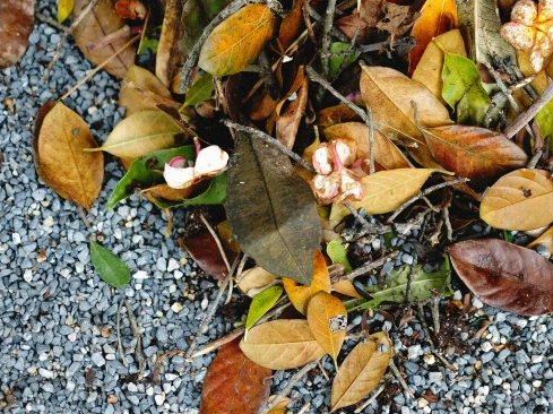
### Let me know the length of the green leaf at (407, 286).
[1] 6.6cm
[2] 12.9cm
[1] 6.6cm

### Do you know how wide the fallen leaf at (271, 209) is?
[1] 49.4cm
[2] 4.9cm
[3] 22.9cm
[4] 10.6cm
[2] 4.9cm

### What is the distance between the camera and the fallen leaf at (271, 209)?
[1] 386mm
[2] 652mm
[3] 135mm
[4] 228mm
[2] 652mm

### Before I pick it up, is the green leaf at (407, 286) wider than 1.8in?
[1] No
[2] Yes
[1] No

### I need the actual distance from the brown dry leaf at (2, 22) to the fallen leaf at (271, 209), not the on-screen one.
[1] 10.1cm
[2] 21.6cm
[2] 21.6cm

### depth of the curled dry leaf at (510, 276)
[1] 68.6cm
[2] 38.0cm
[1] 68.6cm

